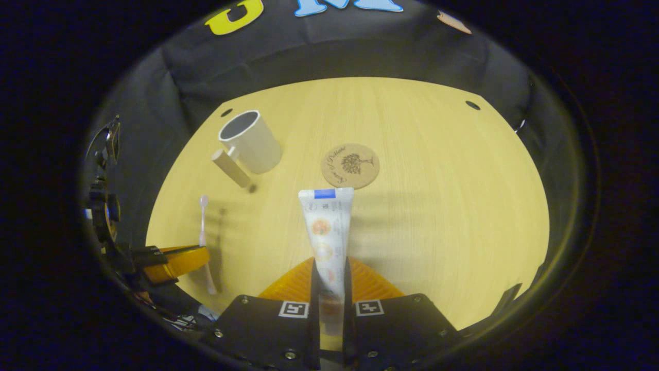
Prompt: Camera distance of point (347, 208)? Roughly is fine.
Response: about 11 centimeters

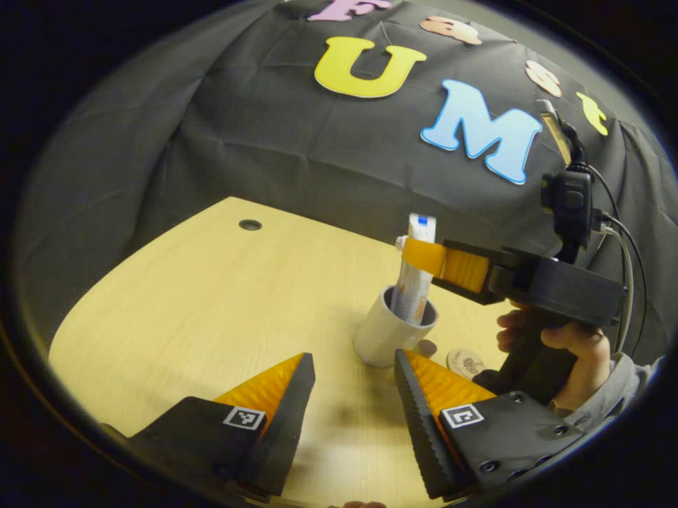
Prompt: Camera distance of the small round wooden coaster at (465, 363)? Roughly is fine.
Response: about 33 centimeters

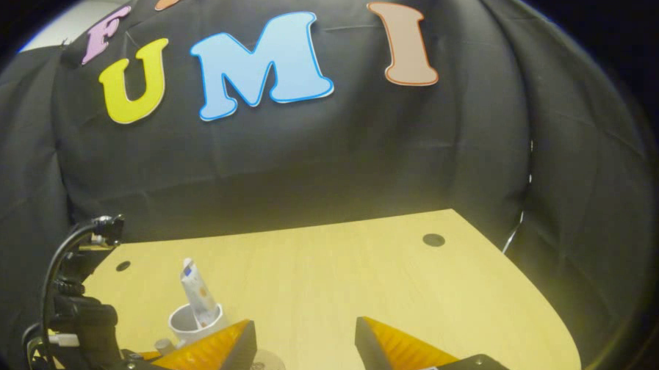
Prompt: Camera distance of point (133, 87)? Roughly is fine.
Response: about 51 centimeters

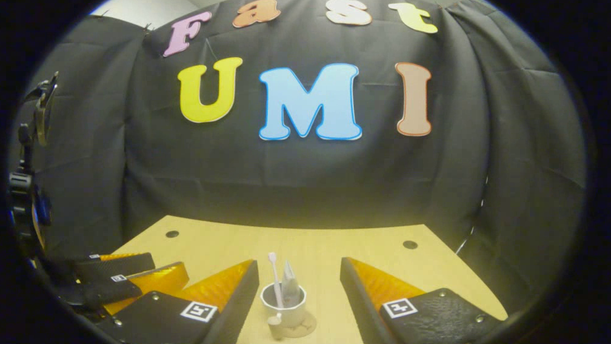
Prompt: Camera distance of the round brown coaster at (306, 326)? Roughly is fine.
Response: about 28 centimeters

